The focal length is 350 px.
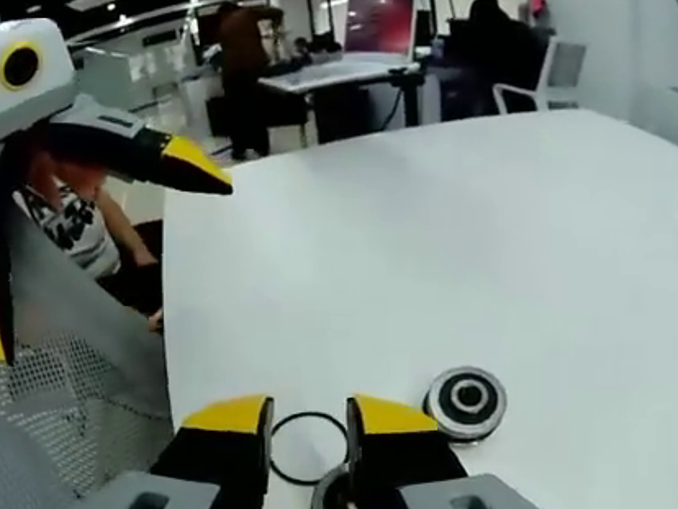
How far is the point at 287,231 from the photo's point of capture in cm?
33.0

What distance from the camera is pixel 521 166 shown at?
41.1 cm

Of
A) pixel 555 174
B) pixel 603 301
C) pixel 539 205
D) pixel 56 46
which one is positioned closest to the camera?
pixel 56 46

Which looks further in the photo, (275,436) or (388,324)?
(388,324)

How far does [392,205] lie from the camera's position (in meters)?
0.35

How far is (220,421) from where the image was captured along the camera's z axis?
0.294 feet

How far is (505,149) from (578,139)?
189 mm

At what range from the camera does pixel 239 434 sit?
0.09 m

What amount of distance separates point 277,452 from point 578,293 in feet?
0.78

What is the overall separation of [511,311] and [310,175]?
299 mm

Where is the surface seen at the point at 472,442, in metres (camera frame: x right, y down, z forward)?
(0.068, 0.095, 0.147)

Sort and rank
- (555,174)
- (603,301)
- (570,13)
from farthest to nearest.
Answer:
(570,13) → (555,174) → (603,301)

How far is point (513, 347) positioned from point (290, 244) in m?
0.21

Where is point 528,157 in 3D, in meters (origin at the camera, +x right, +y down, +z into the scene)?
(0.274, -0.131, 0.432)

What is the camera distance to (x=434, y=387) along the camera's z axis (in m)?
0.17

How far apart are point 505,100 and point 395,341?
1.44 metres

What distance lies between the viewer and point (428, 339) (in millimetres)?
215

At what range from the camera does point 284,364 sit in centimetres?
20.9

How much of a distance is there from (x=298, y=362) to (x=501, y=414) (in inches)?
4.87

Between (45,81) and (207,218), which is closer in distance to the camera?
(45,81)

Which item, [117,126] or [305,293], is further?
[305,293]

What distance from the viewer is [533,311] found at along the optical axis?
0.719 ft

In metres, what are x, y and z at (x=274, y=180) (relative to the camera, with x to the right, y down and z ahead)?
(-0.082, -0.094, 0.431)
